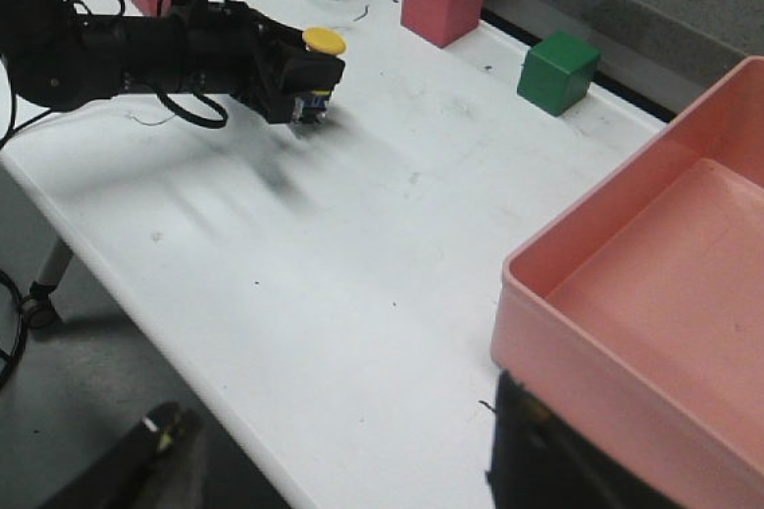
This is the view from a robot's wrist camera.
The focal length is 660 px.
Give me the side offset to the pink plastic tray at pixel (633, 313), measured from the fingertips. Answer in centimetres.
=> right: 21.4 centimetres
How far ahead of the fingertips, in the direction they point, is the pink plastic tray, in centimetres?
=> about 34.6 centimetres
